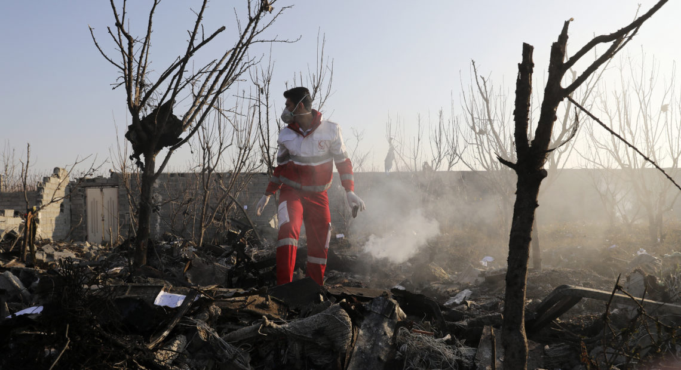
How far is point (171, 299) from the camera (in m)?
2.465
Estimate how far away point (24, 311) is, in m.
2.299
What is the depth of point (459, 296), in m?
4.303
